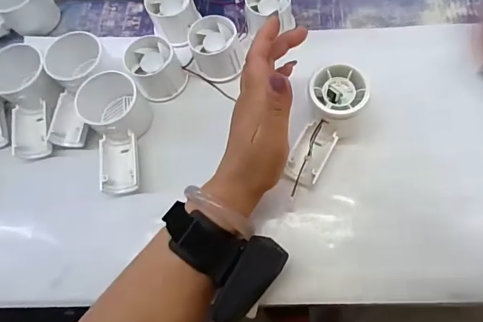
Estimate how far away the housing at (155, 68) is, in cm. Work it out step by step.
Opposite edges: (136, 39), (175, 96)
Actual size: about 7.6 cm
Size in the image = sqrt((175 - 136)^2 + (96 - 39)^2) = 69 px
Focal length: about 380 px
Depth = focal length * actual size / size in the image = 380 * 7.6 / 69 = 41.9 cm
